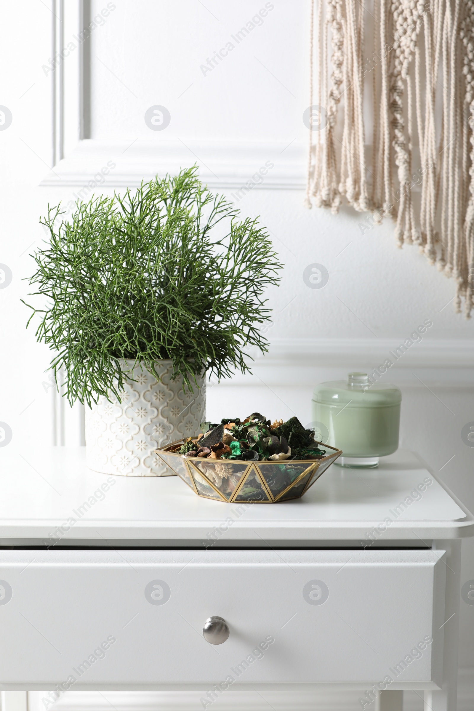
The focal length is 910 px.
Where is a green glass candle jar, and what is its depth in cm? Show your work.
Pixel: (358, 418)
Edges: (331, 382), (386, 454)
Apparent size = √((386 - 331)² + (454 - 382)²) = 91 px
Actual size ≈ 11.6 cm
Depth = focal length · actual size / apparent size = 910 · 11.6 / 91 = 116.0 cm
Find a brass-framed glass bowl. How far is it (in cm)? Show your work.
Pixel: (246, 475)
Edges: (161, 459), (317, 478)
Apparent size = √((317 - 161)² + (478 - 459)²) = 157 px
Actual size ≈ 17.6 cm
Depth = focal length · actual size / apparent size = 910 · 17.6 / 157 = 102.0 cm
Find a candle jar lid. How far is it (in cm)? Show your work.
Pixel: (357, 392)
Edges: (313, 391), (401, 393)
Apparent size = √((401 - 313)² + (393 - 391)²) = 88 px
Actual size ≈ 11.2 cm
Depth = focal length · actual size / apparent size = 910 · 11.2 / 88 = 115.8 cm
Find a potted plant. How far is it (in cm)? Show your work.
Pixel: (150, 311)
Edges: (106, 473), (191, 168)
Apparent size = √((191 - 106)² + (473 - 168)²) = 317 px
Actual size ≈ 38.0 cm
Depth = focal length · actual size / apparent size = 910 · 38.0 / 317 = 109.1 cm
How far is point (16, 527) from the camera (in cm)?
97.6
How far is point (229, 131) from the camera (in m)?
1.357
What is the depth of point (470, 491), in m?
1.402
